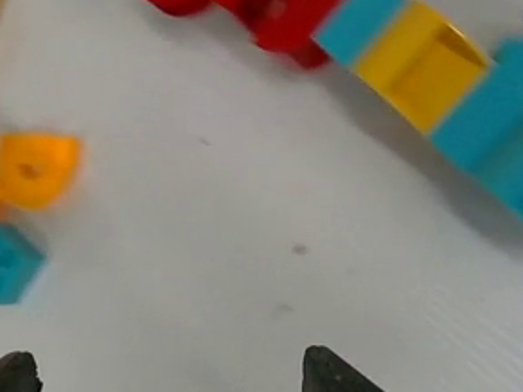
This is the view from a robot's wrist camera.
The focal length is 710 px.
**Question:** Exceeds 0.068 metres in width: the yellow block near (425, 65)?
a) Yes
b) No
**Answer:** b

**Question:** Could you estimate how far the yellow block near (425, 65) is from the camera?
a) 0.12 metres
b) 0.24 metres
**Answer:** b

